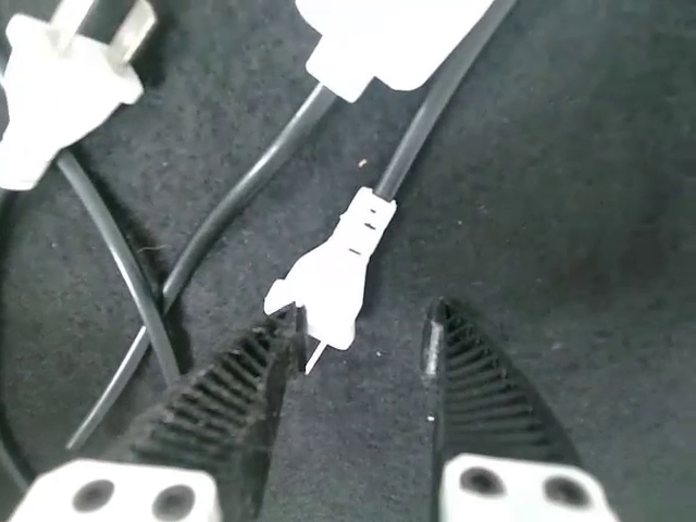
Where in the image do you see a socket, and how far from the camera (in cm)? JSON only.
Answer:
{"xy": [390, 39], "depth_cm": 9.4}

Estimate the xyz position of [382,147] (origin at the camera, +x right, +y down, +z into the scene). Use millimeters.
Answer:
(9, -25, 115)

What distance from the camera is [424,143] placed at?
11.4cm

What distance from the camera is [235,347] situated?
110mm

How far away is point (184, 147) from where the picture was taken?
0.119 metres

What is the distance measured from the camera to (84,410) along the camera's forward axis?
0.157 meters

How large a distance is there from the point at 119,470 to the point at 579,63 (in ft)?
0.379

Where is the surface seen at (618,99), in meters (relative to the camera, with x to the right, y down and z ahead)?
(0.060, -0.033, 0.107)

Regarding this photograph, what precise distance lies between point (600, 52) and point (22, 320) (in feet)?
0.539

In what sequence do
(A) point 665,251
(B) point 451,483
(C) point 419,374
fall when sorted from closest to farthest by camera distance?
(B) point 451,483, (A) point 665,251, (C) point 419,374

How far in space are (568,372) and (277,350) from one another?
0.082 metres

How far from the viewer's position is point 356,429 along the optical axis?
0.497 ft

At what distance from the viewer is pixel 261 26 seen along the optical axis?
10.6 cm

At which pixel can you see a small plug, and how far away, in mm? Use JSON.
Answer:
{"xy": [332, 283], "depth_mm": 123}

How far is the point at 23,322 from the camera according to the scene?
144 mm

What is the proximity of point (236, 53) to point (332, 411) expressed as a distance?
102 millimetres

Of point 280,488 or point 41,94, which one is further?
point 280,488

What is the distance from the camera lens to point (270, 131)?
0.115 meters

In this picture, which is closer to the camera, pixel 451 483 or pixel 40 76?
pixel 451 483

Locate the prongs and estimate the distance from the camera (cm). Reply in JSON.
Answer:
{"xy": [315, 353], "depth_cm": 13.8}

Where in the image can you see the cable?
(436, 109)
